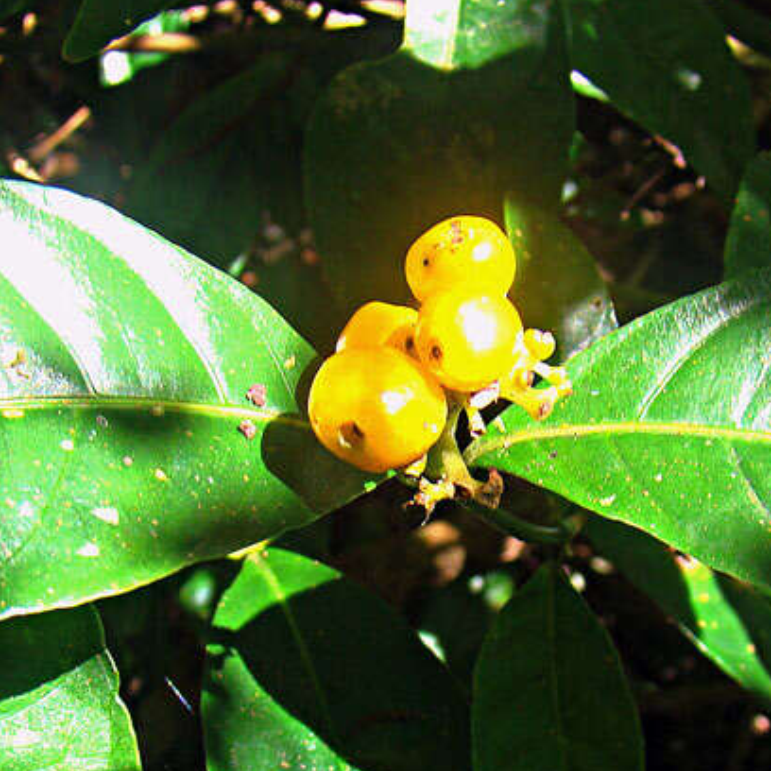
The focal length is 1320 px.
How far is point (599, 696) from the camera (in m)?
0.151
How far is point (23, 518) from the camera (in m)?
0.116
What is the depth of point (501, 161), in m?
0.151
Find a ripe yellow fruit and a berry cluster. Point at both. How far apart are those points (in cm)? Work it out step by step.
Ripe yellow fruit: at (376, 409), depth ≈ 11.5 cm
Berry cluster: at (433, 359), depth ≈ 11.9 cm
Difference in the image plane ≈ 0.7 cm
Depth difference = 11.9 − 11.5 = 0.4 cm
Straight-line distance = √(difference in the image plane² + depth difference²) = √(0.7² + 0.4²) = 0.8 cm
